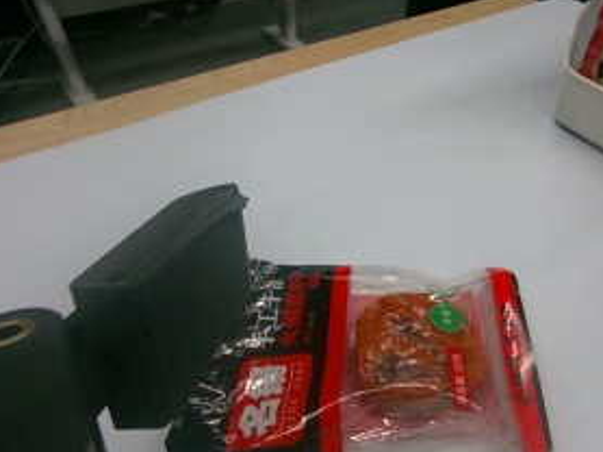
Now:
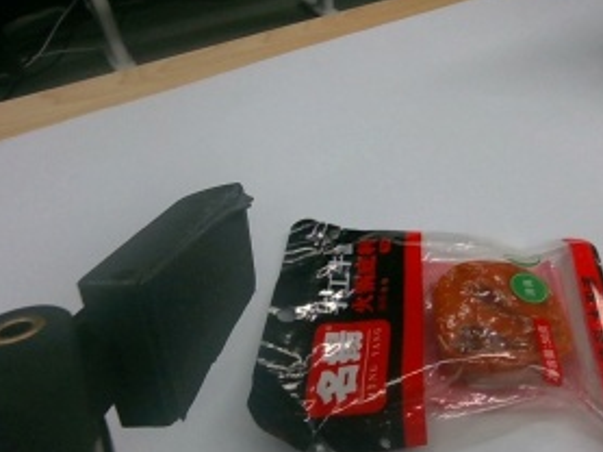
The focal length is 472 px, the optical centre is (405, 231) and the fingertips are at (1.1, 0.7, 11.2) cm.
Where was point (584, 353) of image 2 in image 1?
[498, 377]
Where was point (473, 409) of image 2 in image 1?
[390, 437]
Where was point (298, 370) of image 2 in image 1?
[222, 405]
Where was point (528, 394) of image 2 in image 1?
[442, 420]
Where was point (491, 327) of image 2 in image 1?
[408, 356]
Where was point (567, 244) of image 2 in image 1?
[488, 274]
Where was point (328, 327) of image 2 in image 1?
[253, 362]
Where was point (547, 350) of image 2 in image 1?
[459, 378]
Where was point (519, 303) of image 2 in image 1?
[436, 332]
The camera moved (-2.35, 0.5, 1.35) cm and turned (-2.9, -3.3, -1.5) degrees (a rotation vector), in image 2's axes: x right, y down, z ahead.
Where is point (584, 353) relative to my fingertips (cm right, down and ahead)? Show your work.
Same point in image 1: (498, 377)
Lens distortion: small
Corrected for the turn = (498, 377) rotated by (2.9, 3.3, 1.5) degrees = (521, 356)
Parallax in x = 521 - 584 = -63 px
Pixels from centre = 521 - 405 = 116 px
Depth = (focal length * move right - pixels from centre * move ahead) / parallax = (472 * (-2.35) - 116 * 1.35) / (-63) = (-1109.2 - 156.6) / (-63) = -1265.8 / (-63) = 20.1 cm
Right of the camera = (x - centre x) * depth / focal length = (584 - 405) * 20.1 / 472 = 7.6 cm
Down from the camera = (y - centre y) * depth / focal length = (353 - 231) * 20.1 / 472 = 5.2 cm
Offset = (right, down, depth) - fingertips = (7.6, 5.2, 20.1) - (1.1, 0.7, 11.2) = (6.5, 4.5, 8.9) cm
Is that point where the fingertips would close? no
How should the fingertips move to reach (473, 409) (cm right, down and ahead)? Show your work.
Same point in image 1: (390, 437)
Lens distortion: small
Corrected for the turn = (390, 437) rotated by (2.9, 3.3, 1.5) degrees = (412, 409)
Parallax in x = 412 - 473 = -61 px
Pixels from centre = 412 - 405 = 7 px
Depth = (focal length * move right - pixels from centre * move ahead) / parallax = (472 * (-2.35) - 7 * 1.35) / (-61) = (-1109.2 - 9.45) / (-61) = -1118.65 / (-61) = 18.3 cm
Right of the camera = (x - centre x) * depth / focal length = (473 - 405) * 18.3 / 472 = 2.6 cm
Down from the camera = (y - centre y) * depth / focal length = (409 - 231) * 18.3 / 472 = 6.9 cm
Offset = (right, down, depth) - fingertips = (2.6, 6.9, 18.3) - (1.1, 0.7, 11.2) = (1.5, 6.2, 7.1) cm
Is that point where the fingertips would close? no
